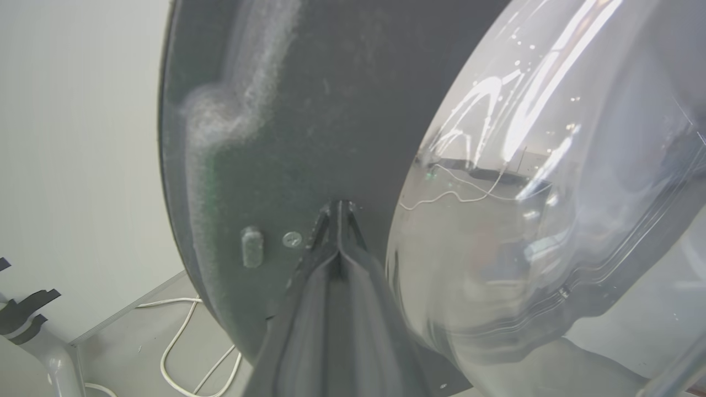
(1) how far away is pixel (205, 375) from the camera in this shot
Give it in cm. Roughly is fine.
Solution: 56 cm.
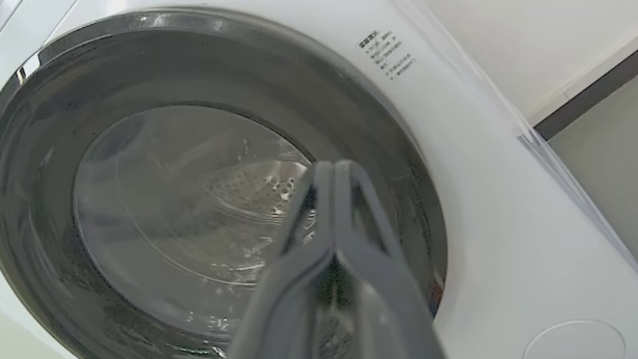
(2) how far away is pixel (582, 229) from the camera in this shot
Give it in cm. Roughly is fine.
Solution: 51 cm.
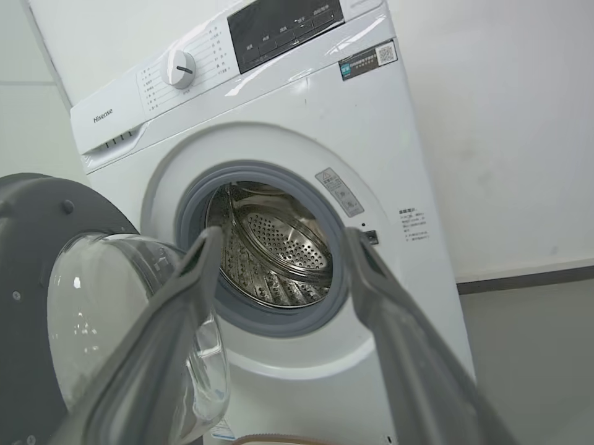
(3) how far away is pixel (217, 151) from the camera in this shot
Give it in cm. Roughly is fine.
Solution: 49 cm.
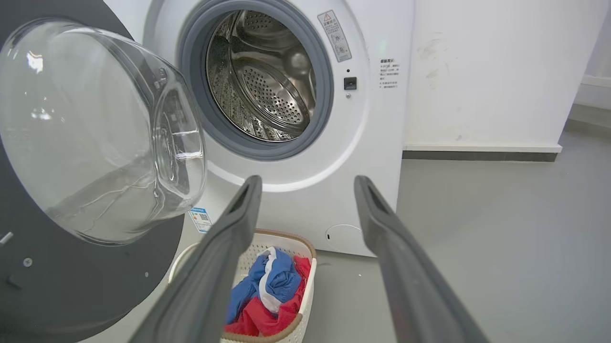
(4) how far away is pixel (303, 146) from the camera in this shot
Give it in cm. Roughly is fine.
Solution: 52 cm.
